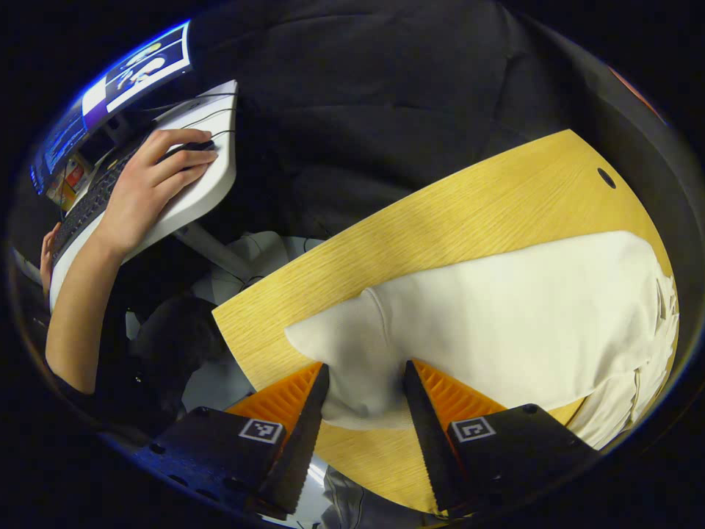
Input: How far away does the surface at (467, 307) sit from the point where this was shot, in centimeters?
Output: About 14.5 cm.
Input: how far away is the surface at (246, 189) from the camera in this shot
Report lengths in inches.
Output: About 31.9 in.
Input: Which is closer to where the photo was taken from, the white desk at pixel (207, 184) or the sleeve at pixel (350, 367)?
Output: The sleeve.
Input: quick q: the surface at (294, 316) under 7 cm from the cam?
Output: No.
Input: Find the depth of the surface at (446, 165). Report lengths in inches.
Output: About 26.4 in.
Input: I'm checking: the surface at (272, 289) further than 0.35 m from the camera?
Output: No.
